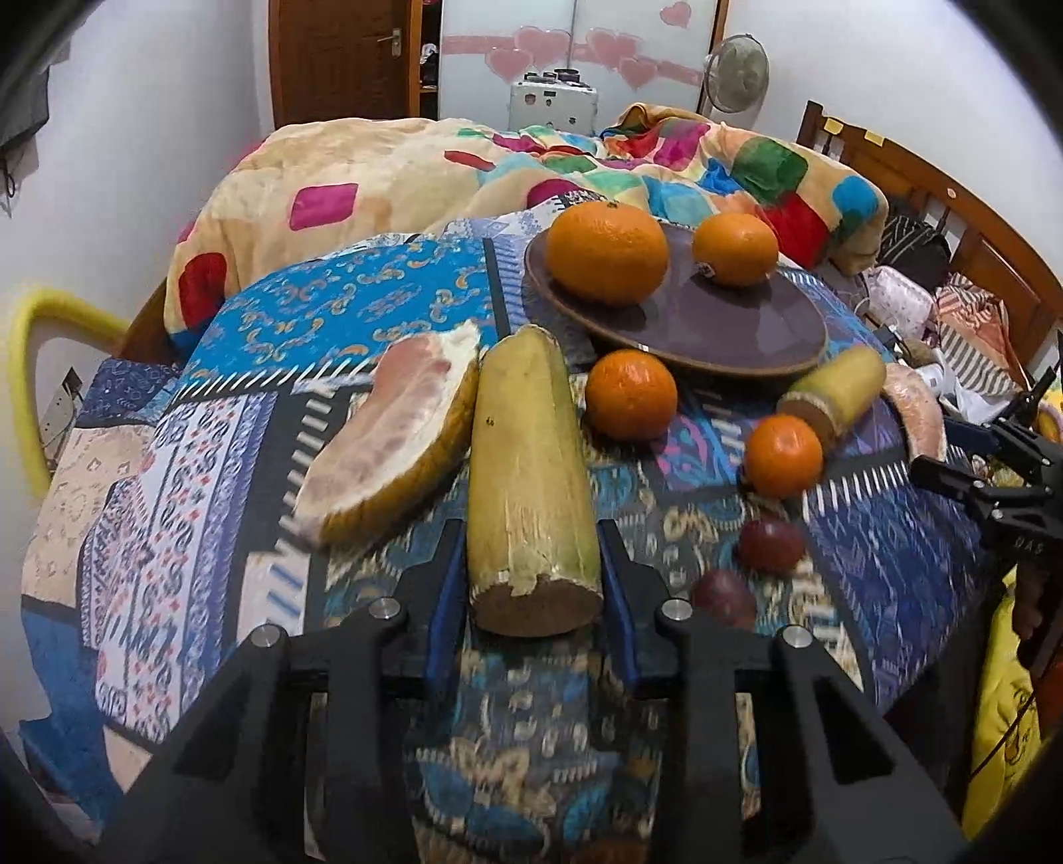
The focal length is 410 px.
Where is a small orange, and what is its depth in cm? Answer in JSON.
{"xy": [632, 397], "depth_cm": 14.5}
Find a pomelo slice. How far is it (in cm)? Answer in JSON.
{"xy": [396, 448], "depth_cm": 12.9}
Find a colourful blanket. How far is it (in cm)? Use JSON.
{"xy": [315, 190], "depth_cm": 42.3}
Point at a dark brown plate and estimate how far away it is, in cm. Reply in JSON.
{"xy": [762, 331], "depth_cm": 21.8}
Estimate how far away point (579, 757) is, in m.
0.08
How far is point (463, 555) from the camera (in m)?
0.10
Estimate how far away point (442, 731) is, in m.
0.09
